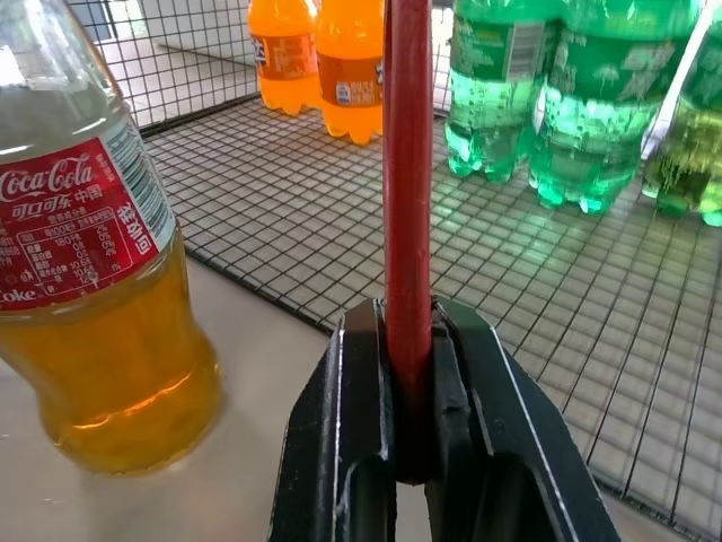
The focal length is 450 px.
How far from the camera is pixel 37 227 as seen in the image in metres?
0.104

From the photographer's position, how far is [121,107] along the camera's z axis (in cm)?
11.6

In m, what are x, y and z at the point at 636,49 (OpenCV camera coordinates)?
(0.136, -0.107, 0.213)

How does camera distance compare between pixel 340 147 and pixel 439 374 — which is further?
pixel 340 147

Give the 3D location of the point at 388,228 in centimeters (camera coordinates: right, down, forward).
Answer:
(0.5, -0.6, 6.5)

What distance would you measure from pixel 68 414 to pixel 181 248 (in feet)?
0.205

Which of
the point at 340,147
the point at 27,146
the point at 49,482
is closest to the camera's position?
the point at 27,146

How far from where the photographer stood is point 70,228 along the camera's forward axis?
10.8 centimetres

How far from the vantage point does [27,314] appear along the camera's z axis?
113mm

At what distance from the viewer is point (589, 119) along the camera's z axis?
0.241m

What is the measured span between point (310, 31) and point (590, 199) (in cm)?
25.0

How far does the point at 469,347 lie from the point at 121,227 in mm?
95

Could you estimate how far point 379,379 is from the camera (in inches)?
2.51

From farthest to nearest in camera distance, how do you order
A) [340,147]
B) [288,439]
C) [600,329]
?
[340,147], [600,329], [288,439]

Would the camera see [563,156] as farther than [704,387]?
Yes

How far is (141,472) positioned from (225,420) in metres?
0.033

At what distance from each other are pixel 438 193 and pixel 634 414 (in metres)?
0.178

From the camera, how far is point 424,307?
0.066 m

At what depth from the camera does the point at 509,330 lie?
0.656 feet

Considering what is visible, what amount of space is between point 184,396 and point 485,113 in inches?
9.22

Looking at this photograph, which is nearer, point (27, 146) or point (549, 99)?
point (27, 146)

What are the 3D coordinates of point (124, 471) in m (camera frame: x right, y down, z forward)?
(-0.079, 0.069, 0.152)

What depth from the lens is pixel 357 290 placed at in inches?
8.72
